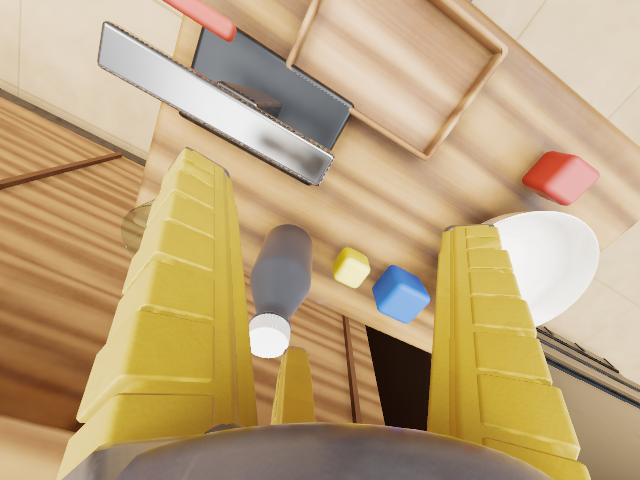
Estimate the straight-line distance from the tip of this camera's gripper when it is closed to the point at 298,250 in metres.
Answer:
0.16

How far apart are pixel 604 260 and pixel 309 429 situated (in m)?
1.92

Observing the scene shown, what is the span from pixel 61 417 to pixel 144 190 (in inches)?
13.99

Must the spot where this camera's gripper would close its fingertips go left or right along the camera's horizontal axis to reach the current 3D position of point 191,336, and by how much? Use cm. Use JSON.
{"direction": "left", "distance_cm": 2.5}

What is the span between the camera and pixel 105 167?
0.91m

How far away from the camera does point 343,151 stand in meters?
0.31

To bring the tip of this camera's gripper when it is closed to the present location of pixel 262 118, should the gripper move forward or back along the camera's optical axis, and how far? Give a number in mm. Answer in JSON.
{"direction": "forward", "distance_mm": 19}

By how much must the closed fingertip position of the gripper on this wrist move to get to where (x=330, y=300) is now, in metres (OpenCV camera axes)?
(0.015, 0.081, 0.276)

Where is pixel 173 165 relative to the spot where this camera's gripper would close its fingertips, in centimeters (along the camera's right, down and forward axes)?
(-5.5, -4.1, -3.9)

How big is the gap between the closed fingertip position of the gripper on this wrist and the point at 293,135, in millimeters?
82

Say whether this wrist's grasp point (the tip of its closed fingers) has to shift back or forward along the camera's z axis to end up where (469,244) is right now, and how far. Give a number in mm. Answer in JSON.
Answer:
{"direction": "back", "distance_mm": 32}

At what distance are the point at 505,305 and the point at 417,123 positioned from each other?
265 mm

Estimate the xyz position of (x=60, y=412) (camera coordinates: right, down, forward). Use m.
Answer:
(-0.378, 0.251, 0.381)

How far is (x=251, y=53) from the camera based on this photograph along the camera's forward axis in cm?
24.7

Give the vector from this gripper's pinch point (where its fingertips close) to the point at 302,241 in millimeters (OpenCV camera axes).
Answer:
(-23, -12, 185)

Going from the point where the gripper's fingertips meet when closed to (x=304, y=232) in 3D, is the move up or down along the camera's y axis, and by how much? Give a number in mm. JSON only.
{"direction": "up", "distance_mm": 23}

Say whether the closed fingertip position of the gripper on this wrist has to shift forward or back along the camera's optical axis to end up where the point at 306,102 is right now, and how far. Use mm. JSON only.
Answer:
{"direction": "forward", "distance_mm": 130}

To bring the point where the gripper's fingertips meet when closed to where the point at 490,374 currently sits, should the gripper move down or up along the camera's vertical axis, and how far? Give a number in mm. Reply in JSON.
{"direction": "down", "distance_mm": 17}

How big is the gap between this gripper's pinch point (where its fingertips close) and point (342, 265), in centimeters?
20.5

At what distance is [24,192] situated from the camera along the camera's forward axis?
654mm
